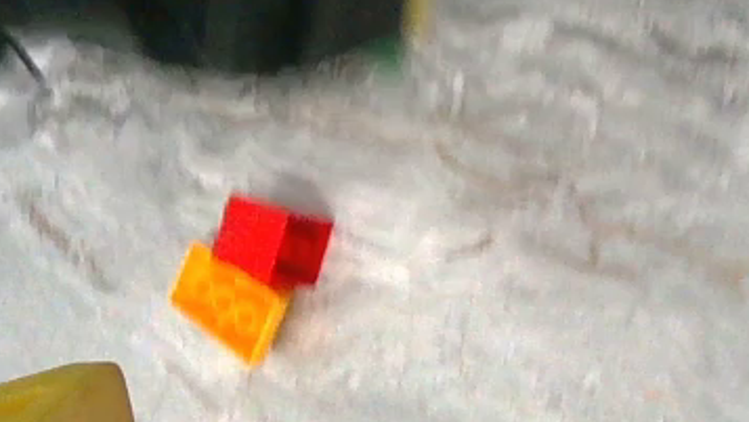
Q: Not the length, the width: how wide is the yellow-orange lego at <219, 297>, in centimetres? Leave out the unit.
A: 3
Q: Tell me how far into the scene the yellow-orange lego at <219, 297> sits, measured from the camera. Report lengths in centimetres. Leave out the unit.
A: 37
